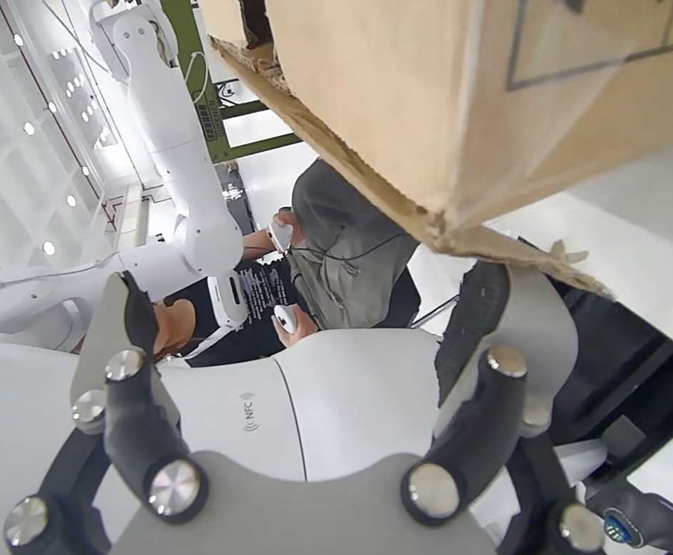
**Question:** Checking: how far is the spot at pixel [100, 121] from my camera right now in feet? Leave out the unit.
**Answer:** 17.9

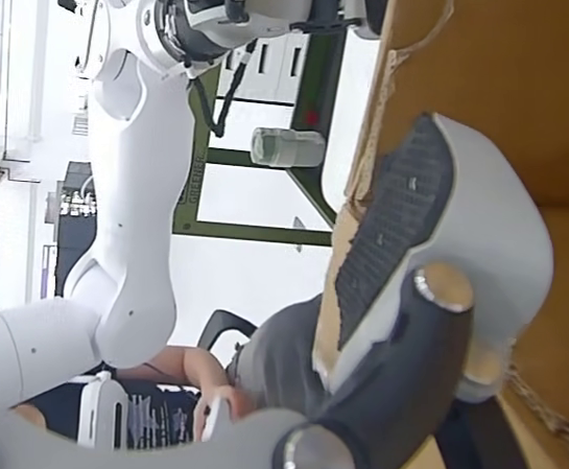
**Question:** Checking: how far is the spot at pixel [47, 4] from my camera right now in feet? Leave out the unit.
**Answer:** 17.5

